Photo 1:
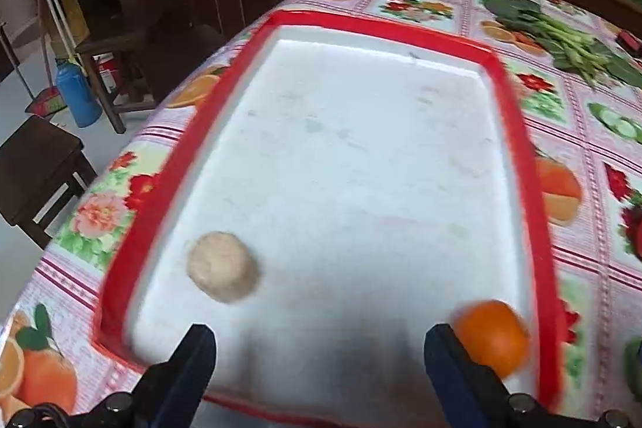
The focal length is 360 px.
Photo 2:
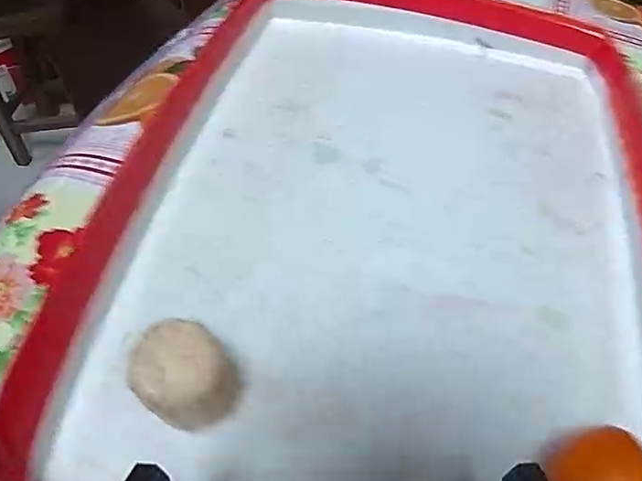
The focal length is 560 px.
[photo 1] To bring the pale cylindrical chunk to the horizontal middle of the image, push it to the right.
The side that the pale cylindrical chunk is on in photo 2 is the left.
